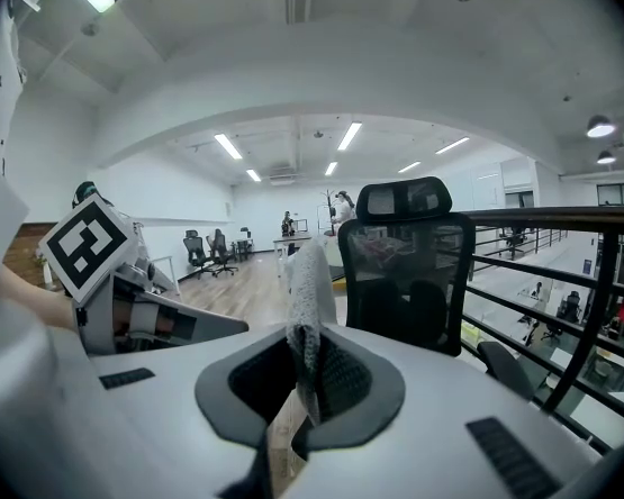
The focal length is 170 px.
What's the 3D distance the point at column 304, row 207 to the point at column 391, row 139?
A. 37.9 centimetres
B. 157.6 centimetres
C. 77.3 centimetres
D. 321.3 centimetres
D
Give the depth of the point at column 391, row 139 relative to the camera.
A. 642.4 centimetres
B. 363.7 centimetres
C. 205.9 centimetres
B
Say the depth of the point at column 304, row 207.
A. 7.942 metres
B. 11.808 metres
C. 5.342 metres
C
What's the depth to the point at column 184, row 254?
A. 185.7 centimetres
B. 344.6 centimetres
B
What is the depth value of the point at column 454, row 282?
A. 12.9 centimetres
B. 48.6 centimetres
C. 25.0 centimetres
B
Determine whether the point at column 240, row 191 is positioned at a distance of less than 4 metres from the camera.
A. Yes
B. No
B
